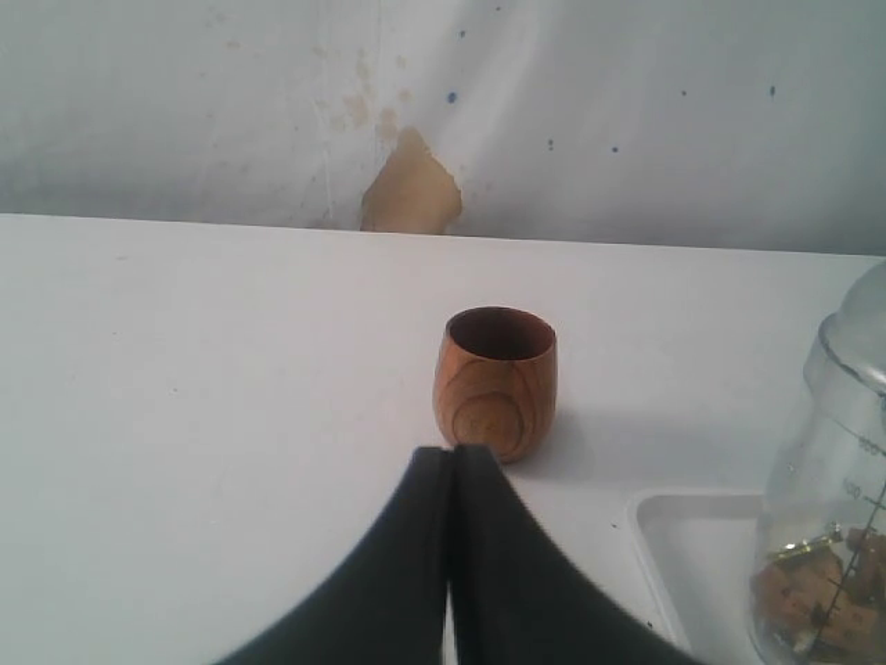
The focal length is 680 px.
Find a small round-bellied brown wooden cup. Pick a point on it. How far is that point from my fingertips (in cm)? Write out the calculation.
Where the fingertips would meet: at (451, 484), depth ~ 12.0 cm
Small round-bellied brown wooden cup: at (496, 366), depth ~ 37.2 cm
Ahead = object depth - fingertip depth = 37.2 - 12.0 = 25.2 cm
Right of the fingertips ~ 2.8 cm
Down from the fingertips ~ 0.3 cm
Distance = sqrt(ahead**2 + right**2 + down**2) = sqrt(25.2**2 + 2.8**2 + 0.3**2) = 25.4 cm
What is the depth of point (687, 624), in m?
0.315
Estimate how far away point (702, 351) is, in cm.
55.0
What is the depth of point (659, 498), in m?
0.389
